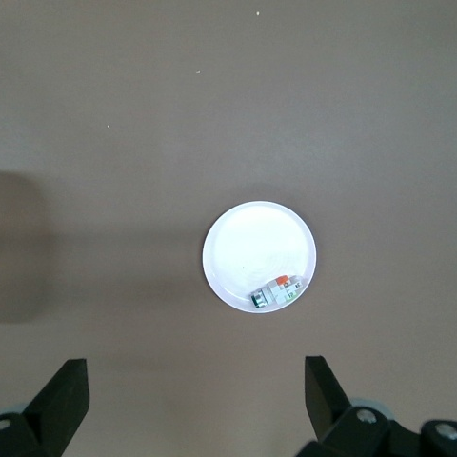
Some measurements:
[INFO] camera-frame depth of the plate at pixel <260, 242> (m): 0.610
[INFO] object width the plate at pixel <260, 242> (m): 0.183
